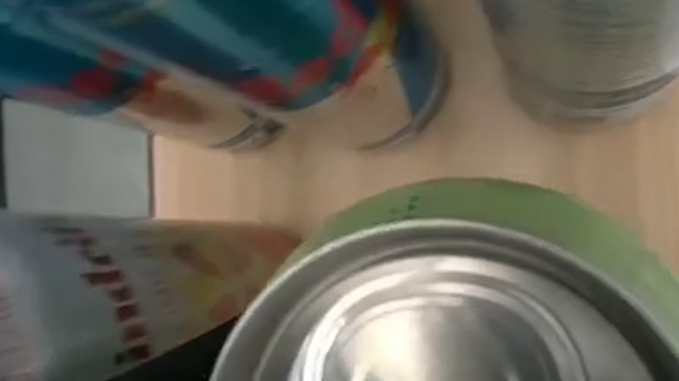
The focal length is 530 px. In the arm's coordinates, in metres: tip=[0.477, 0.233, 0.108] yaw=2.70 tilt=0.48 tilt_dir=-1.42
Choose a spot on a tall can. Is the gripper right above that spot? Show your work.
Tall can: at (471, 368)
Going straight down, the gripper lands at: (465, 325)
Offset right in the picture ≈ 0.009 m
Offset up in the picture ≈ 0.000 m
Picture right, in the arm's axes = (cos(yaw), sin(yaw)) = (cos(2.70), sin(2.70)) = (-0.904, 0.427)
Picture up, in the arm's axes = (-sin(yaw), cos(yaw)) = (-0.427, -0.904)
Move = offset right · picture right + offset up · picture up = 0.009 · (-0.904, 0.427) + 0.000 · (-0.427, -0.904) = (-0.008, 0.004) m
Goal = tip + move = (0.477, 0.233) + (-0.008, 0.004) = (0.469, 0.237) m
Distance to move = √((-0.008)² + 0.004²) = 0.009 m
Lined up (within 0.02 m)? 0.009 < 0.02, so yes
